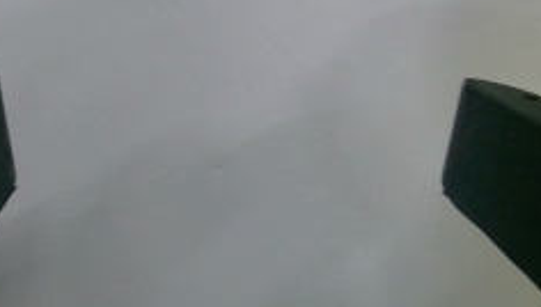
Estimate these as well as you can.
### Can you tell how far the point at (466, 67) is from the camera? Use millimeters. Number only.
176

### distance camera the point at (10, 177)
Use millimeters. Number only.
90

### Is the point at (46, 209) more than 220 mm from where the picture was taken?
Nope

### Need depth of the point at (175, 296) from the camera. Use millimeters. Number only.
121

### What's the 3D distance the point at (175, 296) to the point at (228, 88)? Use millimeters. Number only.
61

